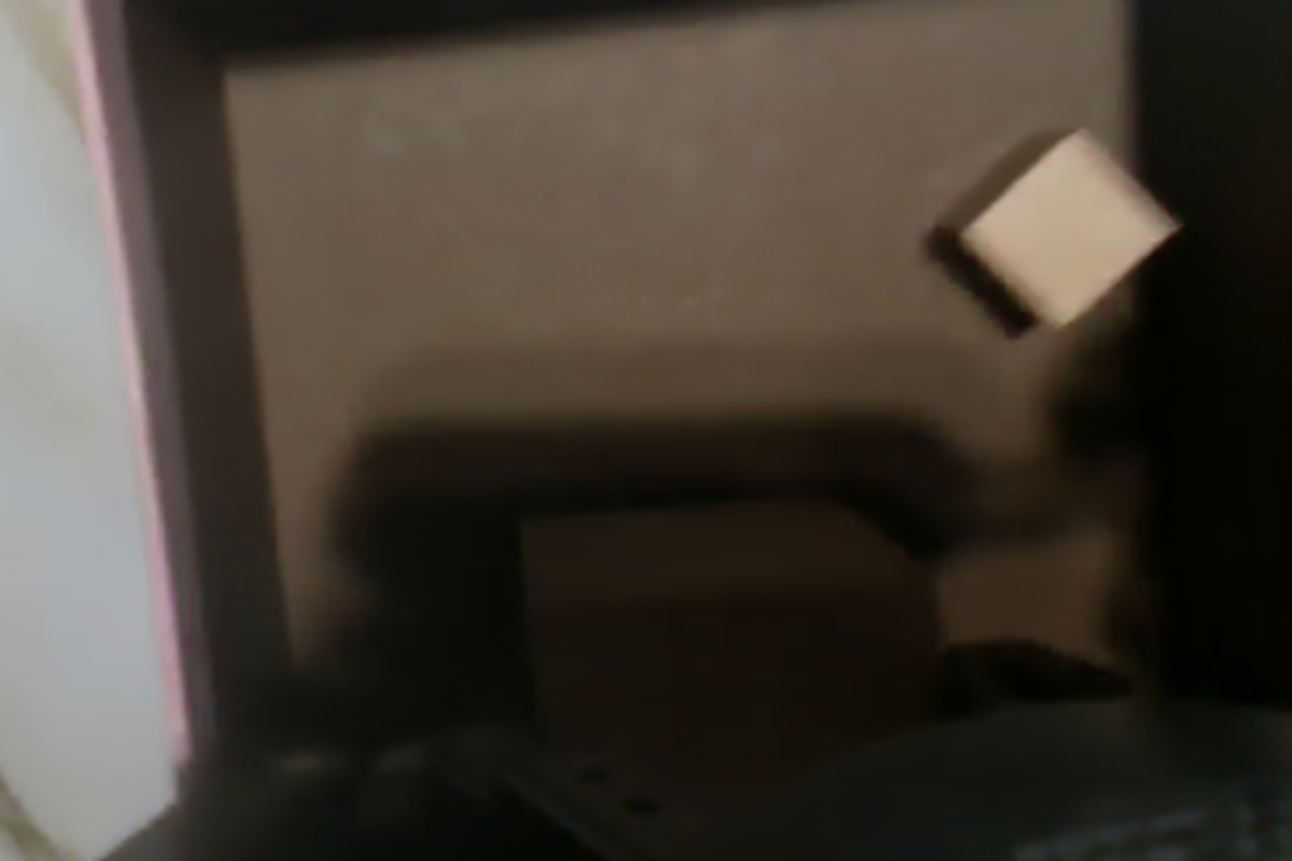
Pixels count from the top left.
Query: Looking at the picture, what's the actual width of the small tan block @ (1080, 225) (centimeters)?
Result: Approx. 2.3 centimeters
